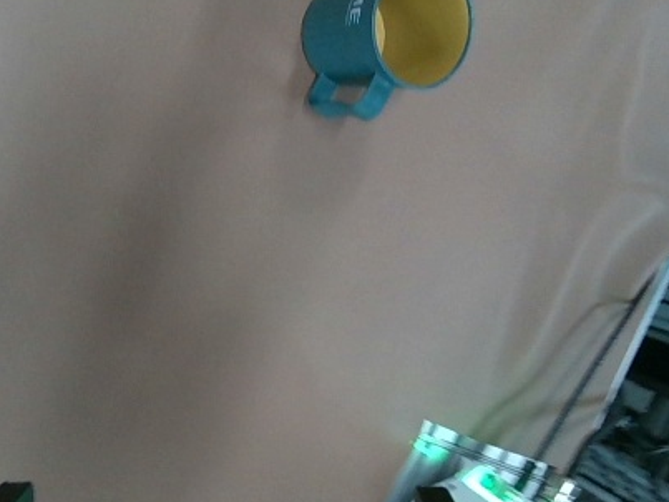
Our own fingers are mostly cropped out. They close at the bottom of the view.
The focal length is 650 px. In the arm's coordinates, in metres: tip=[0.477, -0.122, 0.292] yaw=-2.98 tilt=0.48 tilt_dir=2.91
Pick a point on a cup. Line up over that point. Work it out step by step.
Cup: at (400, 49)
Going straight down, the gripper lands at: (56, 246)
Gap right in the image ~ 0.248 m
Gap up in the image ~ 0.124 m
Image right, in the arm's axes = (cos(yaw), sin(yaw)) = (cos(-2.98), sin(-2.98)) = (-0.987, -0.161)
Image up, in the arm's axes = (-sin(yaw), cos(yaw)) = (0.161, -0.987)
Move = gap right * image right + gap up * image up = 0.248 * (-0.987, -0.161) + 0.124 * (0.161, -0.987) = (-0.225, -0.162) m
New position = tip + move = (0.477, -0.122) + (-0.225, -0.162) = (0.252, -0.284) m
Distance to move = sqrt((-0.225)**2 + (-0.162)**2) = 0.277 m
Lined up already (within 0.02 m)? 0.277 >= 0.02, so no
